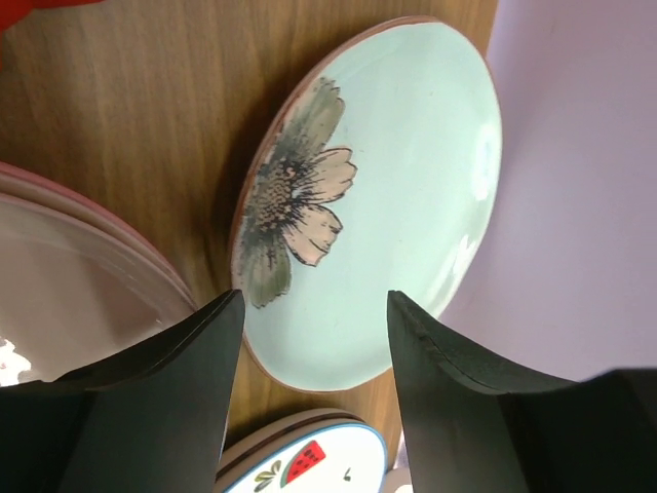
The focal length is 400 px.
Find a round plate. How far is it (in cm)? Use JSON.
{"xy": [368, 194], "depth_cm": 20.9}
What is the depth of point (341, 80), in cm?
16.1
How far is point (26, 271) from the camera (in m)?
0.101
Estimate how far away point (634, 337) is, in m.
0.233
